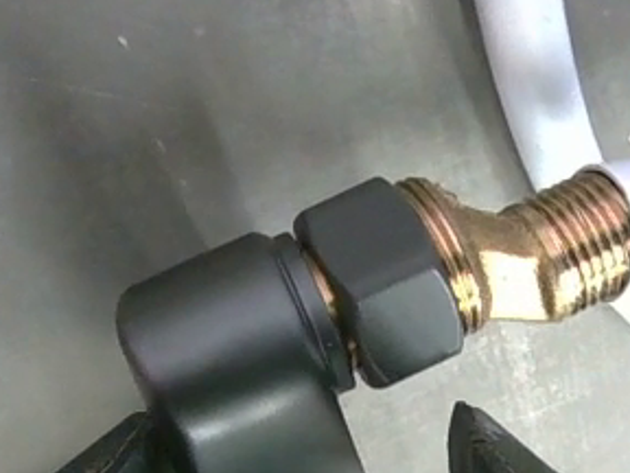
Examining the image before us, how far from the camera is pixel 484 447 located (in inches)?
4.78

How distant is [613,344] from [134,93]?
0.140m

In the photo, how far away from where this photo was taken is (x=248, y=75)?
150 millimetres

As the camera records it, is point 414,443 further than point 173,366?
Yes

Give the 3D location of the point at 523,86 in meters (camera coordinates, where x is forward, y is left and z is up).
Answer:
(0.153, -0.036, 0.026)

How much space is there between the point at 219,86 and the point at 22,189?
38 millimetres

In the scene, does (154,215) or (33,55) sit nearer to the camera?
(33,55)

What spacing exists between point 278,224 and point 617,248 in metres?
0.065

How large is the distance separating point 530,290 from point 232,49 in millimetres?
63

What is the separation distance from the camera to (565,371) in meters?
0.218

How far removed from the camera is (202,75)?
0.482ft

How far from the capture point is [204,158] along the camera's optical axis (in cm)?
15.5

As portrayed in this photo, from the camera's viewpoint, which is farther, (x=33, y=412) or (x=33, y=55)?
(x=33, y=412)

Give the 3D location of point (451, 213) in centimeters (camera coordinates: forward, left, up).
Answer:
(12.2, -1.9, 0.3)

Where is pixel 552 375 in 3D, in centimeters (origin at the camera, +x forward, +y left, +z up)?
(21.8, -6.1, -3.6)

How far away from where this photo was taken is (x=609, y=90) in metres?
0.177

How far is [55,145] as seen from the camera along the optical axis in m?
0.144

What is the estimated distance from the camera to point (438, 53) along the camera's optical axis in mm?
159

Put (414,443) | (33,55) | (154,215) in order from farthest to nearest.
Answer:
(414,443) > (154,215) > (33,55)

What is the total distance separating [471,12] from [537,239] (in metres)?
0.051

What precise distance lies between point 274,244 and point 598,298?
5.1 cm

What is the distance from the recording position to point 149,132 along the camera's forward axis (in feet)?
0.488

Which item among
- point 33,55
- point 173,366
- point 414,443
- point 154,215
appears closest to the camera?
point 173,366
